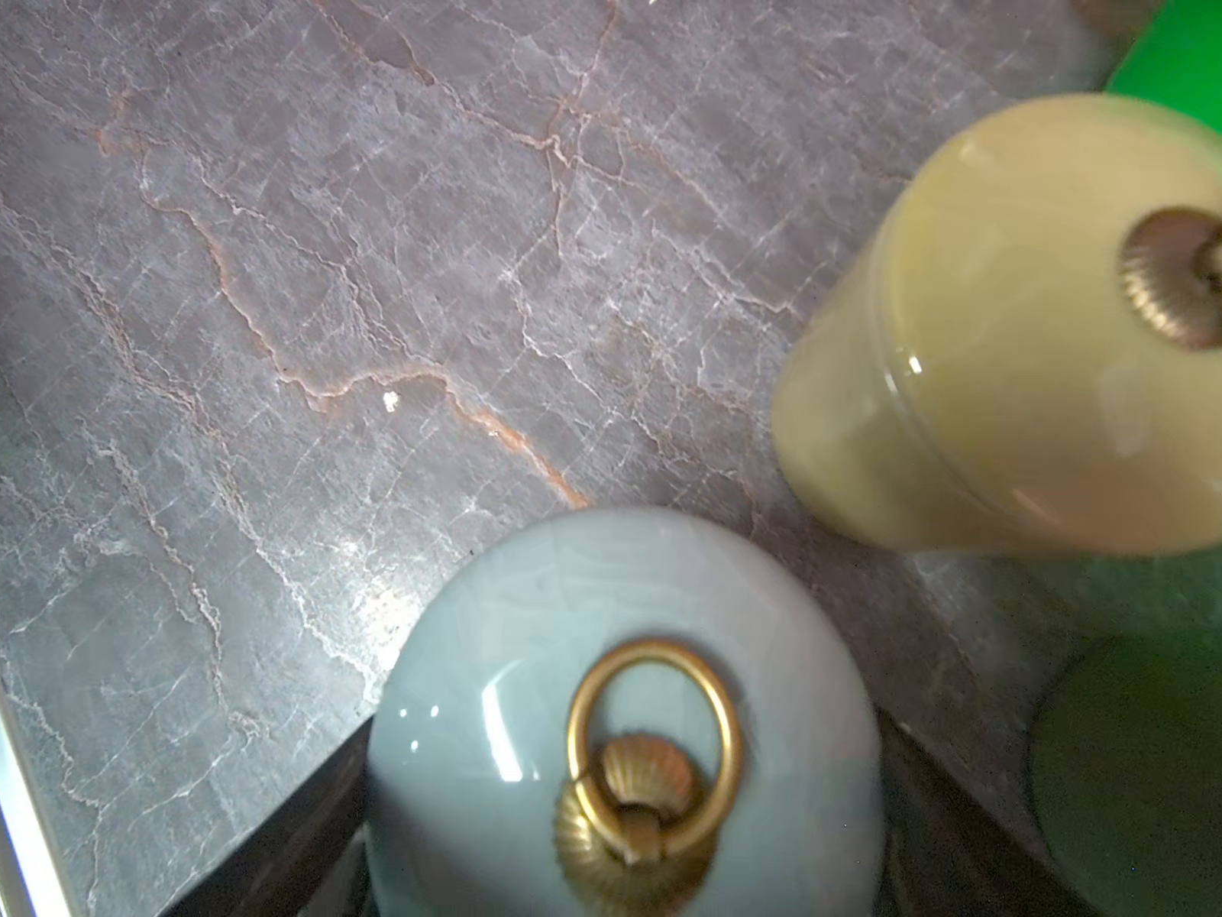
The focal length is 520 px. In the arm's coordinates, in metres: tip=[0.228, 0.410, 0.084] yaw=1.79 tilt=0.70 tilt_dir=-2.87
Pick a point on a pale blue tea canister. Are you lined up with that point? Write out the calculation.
Pale blue tea canister: at (607, 713)
Where the gripper would land if lowered vertically: (620, 743)
Gap right in the picture ≈ 0.000 m
Gap up in the picture ≈ 0.012 m
Picture right, in the arm's axes = (cos(yaw), sin(yaw)) = (cos(1.79), sin(1.79)) = (-0.217, 0.976)
Picture up, in the arm's axes = (-sin(yaw), cos(yaw)) = (-0.976, -0.217)
Move = gap right × picture right + gap up × picture up = 0.000 × (-0.217, 0.976) + 0.012 × (-0.976, -0.217) = (-0.012, -0.003) m
Target = tip + move = (0.228, 0.410) + (-0.012, -0.003) = (0.216, 0.407) m
Distance to move = √((-0.012)² + (-0.003)²) = 0.012 m
Lined up (within 0.02 m)? 0.012 < 0.02, so yes
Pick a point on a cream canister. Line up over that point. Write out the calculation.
Cream canister: at (1044, 357)
Where the gripper would land if lowered vertically: (620, 743)
Gap right in the picture ≈ 0.068 m
Gap up in the picture ≈ 0.061 m
Picture right, in the arm's axes = (cos(yaw), sin(yaw)) = (cos(1.79), sin(1.79)) = (-0.217, 0.976)
Picture up, in the arm's axes = (-sin(yaw), cos(yaw)) = (-0.976, -0.217)
Move = gap right × picture right + gap up × picture up = 0.068 × (-0.217, 0.976) + 0.061 × (-0.976, -0.217) = (-0.074, 0.053) m
Target = tip + move = (0.228, 0.410) + (-0.074, 0.053) = (0.154, 0.463) m
Distance to move = √((-0.074)² + 0.053²) = 0.091 m
Lined up to begin with (within 0.02 m)? 0.091 ≥ 0.02, so no
